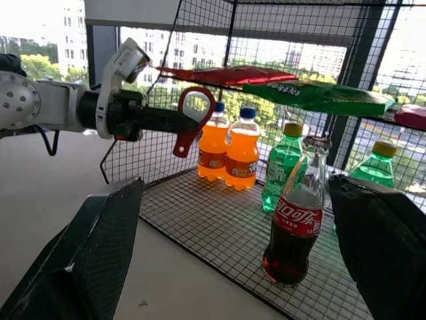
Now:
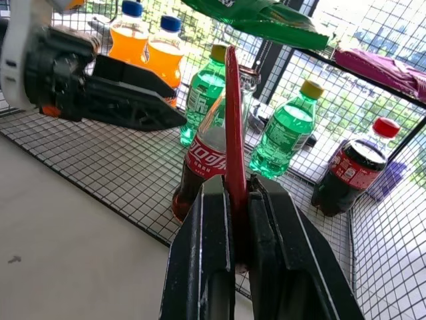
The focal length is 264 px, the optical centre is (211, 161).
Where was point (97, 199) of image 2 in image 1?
[198, 257]
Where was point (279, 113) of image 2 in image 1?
[356, 174]
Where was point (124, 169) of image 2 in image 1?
[218, 233]
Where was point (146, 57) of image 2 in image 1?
[228, 140]
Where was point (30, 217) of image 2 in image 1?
[150, 271]
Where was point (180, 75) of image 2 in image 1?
[257, 151]
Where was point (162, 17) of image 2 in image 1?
[241, 109]
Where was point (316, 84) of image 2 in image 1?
[387, 143]
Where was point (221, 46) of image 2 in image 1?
[292, 124]
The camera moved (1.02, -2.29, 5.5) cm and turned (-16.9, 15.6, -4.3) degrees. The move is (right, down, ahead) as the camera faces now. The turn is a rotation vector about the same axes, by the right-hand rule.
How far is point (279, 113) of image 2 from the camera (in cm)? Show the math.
Same point in image 1: (356, 174)
Lens distortion: small
Corrected for the turn = (356, 174) rotated by (16.9, -15.6, 4.3) degrees = (276, 105)
Parallax in y = 105 − 113 = -8 px, too small to triangulate
Estimated depth ≈ 35.8 cm
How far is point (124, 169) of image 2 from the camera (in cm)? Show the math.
Same point in image 1: (218, 233)
Lens distortion: small
Corrected for the turn = (218, 233) rotated by (16.9, -15.6, 4.3) degrees = (143, 152)
Parallax in x = 143 − 124 = 19 px
Pixels from centre = 143 − 211 = -68 px
Depth = (focal length × move right − pixels from centre × move ahead) / parallax = (264 × 1.02 − (-68) × 5.5) / 19 = (269.28 − (-374)) / 19 = 643.28 / 19 = 33.9 cm
